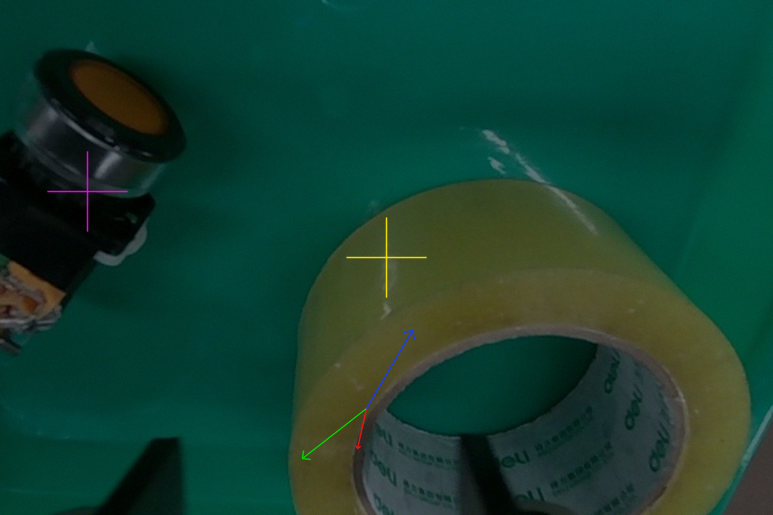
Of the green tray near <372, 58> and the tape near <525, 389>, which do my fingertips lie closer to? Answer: The fingertips lie closer to one of the green tray near <372, 58> and the tape near <525, 389>: the tape.
